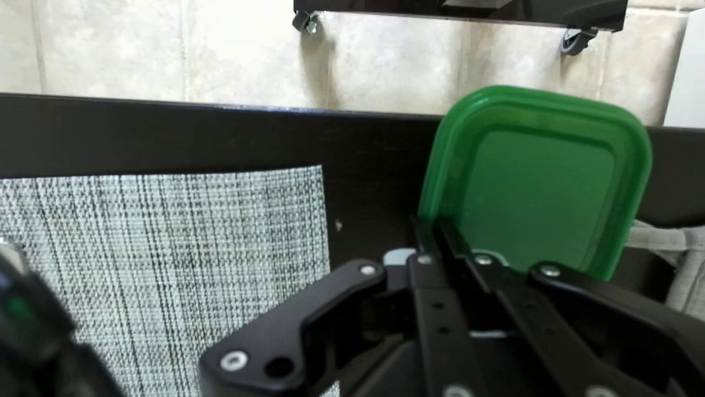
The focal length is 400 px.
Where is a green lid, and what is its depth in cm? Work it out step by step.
Position in the image: (540, 163)
Opposite edges: (429, 159), (638, 203)
Apparent size = sqrt((638 - 429)**2 + (203 - 159)**2) = 214 px
True size ~ 8.8 cm
Distance from the camera = focal length * true size / apparent size = 400 * 8.8 / 214 = 16.4 cm
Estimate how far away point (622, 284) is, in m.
0.206
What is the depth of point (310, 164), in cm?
18.8
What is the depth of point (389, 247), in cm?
19.7
